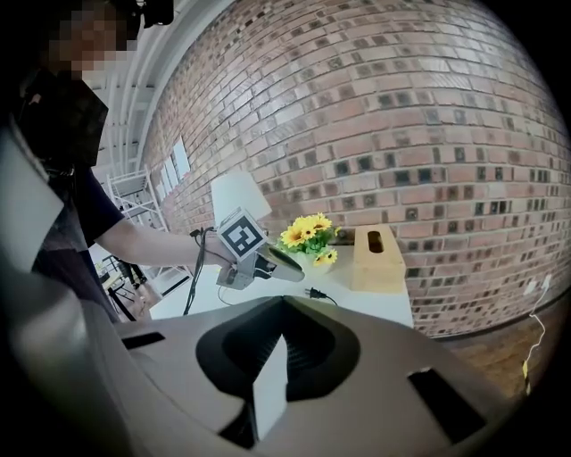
> Can you tell how far the plug at pixel x=314, y=293 is from the camera in millimetres? A rough figure will do. Spell it out.
Three hundred twenty-one millimetres
> Can you tell how far the point at x=395, y=309 is from the camera in millimetres? A rough figure will do. Spell it out.
Two hundred five millimetres
> Can you tell how far the point at x=373, y=146 is from the camera in millimetres? A rough figure will do. Spell it out.
Three hundred thirty-four millimetres
